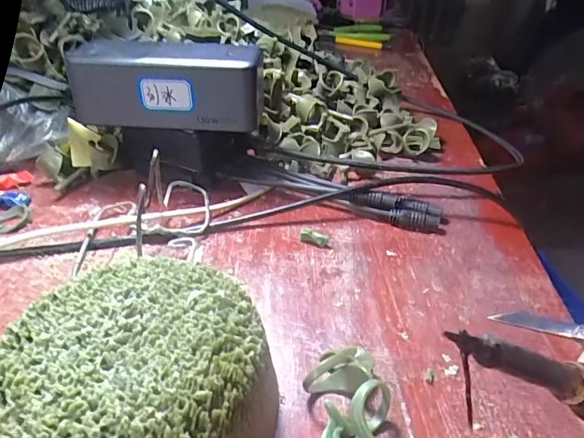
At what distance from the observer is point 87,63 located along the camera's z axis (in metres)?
0.297

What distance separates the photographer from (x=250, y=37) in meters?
0.477

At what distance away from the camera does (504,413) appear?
0.196 meters

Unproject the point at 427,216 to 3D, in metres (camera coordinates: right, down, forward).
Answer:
(0.094, -0.002, 0.309)

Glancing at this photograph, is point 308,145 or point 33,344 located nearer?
point 33,344

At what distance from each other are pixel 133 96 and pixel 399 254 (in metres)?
0.209

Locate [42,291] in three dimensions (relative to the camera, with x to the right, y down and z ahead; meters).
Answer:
(-0.142, 0.041, 0.254)

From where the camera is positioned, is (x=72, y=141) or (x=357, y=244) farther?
(x=72, y=141)

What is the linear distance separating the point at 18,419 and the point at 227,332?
7.3 centimetres

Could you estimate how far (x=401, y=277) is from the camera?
0.884ft

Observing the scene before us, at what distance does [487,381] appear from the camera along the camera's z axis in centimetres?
21.1

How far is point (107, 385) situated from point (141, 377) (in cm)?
1.2

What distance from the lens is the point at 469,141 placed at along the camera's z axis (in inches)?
17.30

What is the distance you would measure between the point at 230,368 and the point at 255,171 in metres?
0.223

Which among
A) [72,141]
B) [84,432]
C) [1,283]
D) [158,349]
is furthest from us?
[72,141]

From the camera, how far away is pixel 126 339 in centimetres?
16.9

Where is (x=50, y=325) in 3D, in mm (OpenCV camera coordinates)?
(-94, 41, 173)

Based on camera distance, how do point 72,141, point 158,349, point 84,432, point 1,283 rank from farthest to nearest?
point 72,141 → point 1,283 → point 158,349 → point 84,432

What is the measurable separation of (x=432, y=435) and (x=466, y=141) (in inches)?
12.73

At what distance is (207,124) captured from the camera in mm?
316

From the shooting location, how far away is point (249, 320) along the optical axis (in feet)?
0.601

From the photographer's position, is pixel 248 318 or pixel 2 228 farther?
pixel 2 228

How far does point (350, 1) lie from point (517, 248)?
0.836 m
